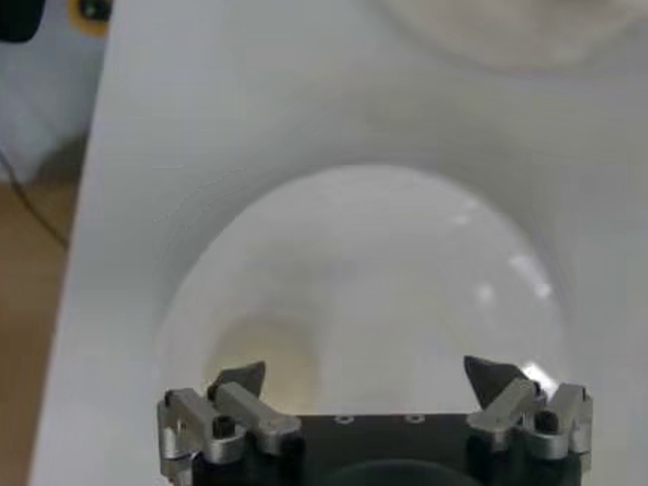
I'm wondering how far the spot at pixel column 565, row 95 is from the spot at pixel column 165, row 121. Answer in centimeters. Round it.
32 centimeters.
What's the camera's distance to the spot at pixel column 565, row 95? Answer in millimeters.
404 millimeters.
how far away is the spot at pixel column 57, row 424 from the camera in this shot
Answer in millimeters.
330 millimeters.
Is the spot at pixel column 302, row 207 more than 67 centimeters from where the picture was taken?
No.
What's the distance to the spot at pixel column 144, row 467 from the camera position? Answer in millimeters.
338 millimeters.
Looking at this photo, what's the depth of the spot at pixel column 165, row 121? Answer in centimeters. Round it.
35 centimeters.
